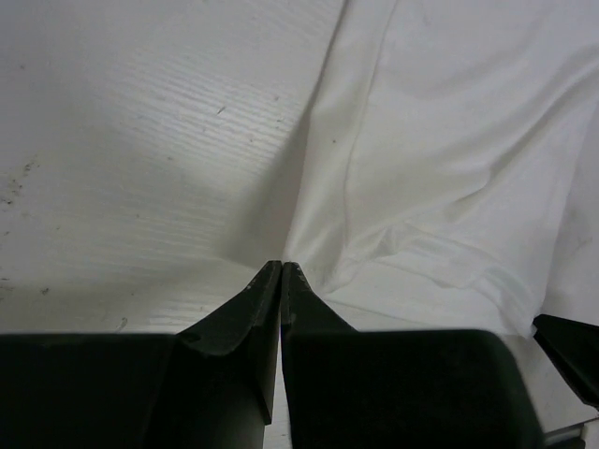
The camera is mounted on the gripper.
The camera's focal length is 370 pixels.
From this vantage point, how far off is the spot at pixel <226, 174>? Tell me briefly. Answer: Looking through the camera, the spot at pixel <226, 174> is about 167 millimeters away.
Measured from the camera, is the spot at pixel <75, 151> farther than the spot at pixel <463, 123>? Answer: no
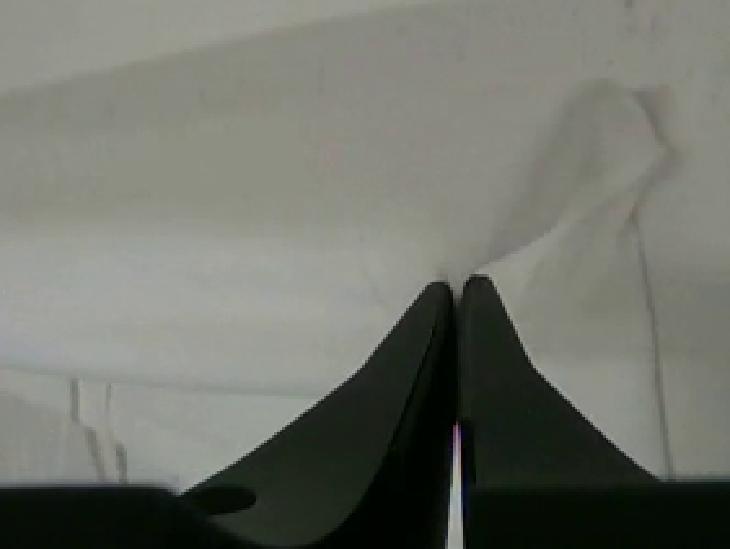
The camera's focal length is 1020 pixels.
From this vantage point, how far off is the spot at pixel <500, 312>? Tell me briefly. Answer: Looking through the camera, the spot at pixel <500, 312> is about 131 millimeters away.
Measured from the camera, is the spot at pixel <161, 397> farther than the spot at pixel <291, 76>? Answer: yes
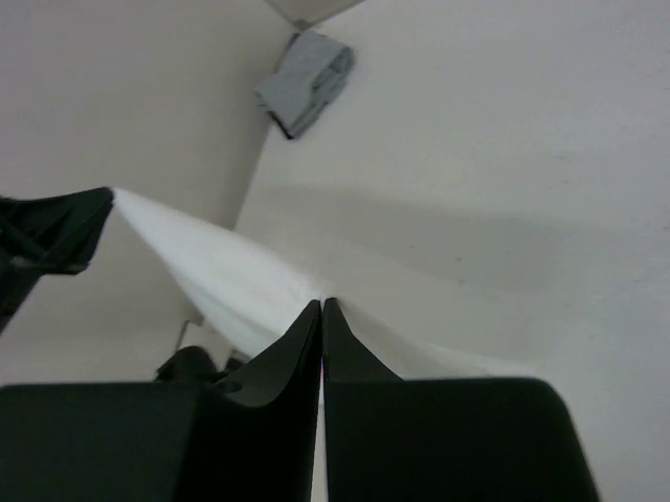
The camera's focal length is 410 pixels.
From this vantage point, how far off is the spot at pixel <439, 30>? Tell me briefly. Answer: Looking through the camera, the spot at pixel <439, 30> is about 597 millimeters away.
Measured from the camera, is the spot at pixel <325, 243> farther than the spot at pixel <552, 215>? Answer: yes
